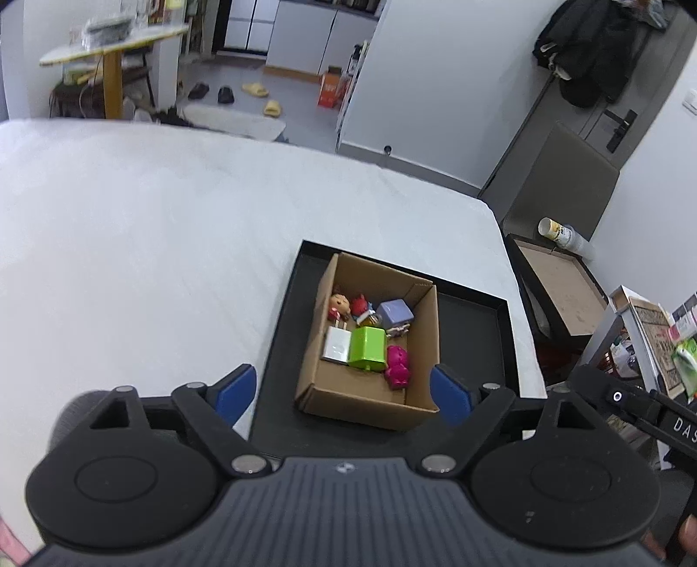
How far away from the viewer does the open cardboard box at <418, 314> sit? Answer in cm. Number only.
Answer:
46.4
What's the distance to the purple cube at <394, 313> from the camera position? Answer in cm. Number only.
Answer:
45.2
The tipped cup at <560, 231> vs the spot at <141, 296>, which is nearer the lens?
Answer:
spot at <141, 296>
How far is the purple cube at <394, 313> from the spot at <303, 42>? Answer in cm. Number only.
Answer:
250.6
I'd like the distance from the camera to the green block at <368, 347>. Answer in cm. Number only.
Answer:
41.2
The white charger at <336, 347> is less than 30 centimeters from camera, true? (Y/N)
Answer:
N
